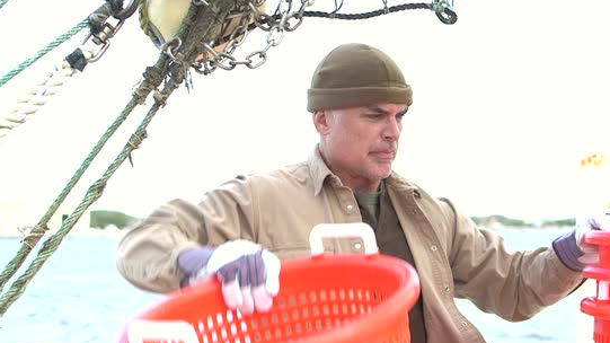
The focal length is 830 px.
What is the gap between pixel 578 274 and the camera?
1.90m

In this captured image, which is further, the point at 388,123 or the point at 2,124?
the point at 388,123

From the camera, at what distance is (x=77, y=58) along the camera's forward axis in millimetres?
1714

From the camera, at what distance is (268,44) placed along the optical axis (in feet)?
6.10

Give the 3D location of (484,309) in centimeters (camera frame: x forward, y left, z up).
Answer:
(226, -49, -38)

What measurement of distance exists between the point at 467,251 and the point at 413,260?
206 mm

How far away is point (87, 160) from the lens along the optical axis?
1821 millimetres

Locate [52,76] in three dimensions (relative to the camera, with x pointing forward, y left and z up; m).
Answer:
(1.71, 0.51, 0.19)

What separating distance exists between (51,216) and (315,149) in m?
0.70

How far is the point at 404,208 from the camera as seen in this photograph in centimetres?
216

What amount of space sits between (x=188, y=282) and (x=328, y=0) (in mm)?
1075

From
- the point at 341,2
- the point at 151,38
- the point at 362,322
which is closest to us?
the point at 362,322

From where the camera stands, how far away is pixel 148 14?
6.18 ft

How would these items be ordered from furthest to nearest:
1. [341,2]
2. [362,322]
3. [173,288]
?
[341,2]
[173,288]
[362,322]

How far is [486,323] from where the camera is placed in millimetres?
19946

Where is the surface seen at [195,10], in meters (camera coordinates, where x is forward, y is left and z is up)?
(1.79, 0.23, 0.34)

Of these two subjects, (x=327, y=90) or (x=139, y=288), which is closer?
(x=139, y=288)

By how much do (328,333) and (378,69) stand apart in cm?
118

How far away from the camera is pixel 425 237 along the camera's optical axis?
2135 millimetres

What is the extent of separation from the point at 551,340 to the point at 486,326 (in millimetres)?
2981

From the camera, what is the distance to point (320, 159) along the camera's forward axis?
2.15 meters

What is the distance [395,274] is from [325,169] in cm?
78
